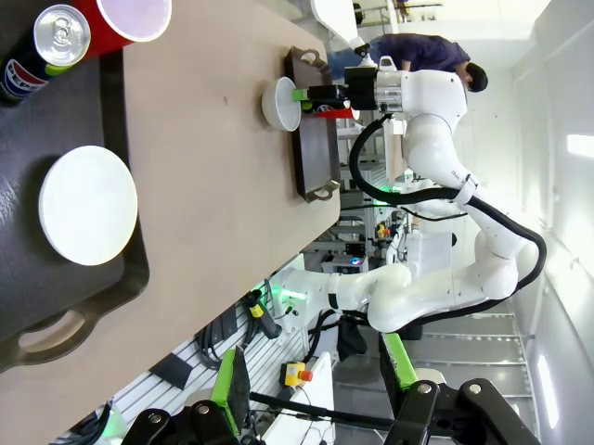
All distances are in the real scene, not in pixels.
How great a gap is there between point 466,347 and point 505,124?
2.976 m

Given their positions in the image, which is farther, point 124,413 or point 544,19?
point 544,19

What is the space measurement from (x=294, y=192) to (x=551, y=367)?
141.77 inches

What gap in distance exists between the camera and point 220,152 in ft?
1.781

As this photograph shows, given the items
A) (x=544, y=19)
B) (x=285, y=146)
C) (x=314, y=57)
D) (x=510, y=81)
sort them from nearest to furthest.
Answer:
1. (x=285, y=146)
2. (x=314, y=57)
3. (x=544, y=19)
4. (x=510, y=81)

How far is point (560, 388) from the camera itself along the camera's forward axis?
7.554ft

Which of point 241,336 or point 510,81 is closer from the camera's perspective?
point 241,336

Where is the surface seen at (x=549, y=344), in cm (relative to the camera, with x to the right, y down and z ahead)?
(276.6, 127.6, 277.0)

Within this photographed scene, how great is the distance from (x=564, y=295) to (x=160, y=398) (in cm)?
368.6

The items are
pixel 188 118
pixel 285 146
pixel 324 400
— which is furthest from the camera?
pixel 324 400

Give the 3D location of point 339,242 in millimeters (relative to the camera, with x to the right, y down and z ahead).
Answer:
(394, 136, 3084)

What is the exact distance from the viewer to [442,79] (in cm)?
55.1

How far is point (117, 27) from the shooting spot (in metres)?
0.214

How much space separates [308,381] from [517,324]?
3.912 m

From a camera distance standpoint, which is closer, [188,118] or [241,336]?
[188,118]

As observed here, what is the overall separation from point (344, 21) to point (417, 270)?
1754 millimetres

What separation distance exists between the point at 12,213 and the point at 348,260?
10.491 ft

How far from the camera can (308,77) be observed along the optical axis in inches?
33.94

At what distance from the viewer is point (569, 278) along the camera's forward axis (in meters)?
2.581

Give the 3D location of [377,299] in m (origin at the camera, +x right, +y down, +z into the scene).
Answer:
(0.215, 0.192, 0.865)

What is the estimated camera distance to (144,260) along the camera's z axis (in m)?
0.374

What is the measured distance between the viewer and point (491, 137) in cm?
395.4

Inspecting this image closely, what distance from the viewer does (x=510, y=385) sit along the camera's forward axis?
2946mm
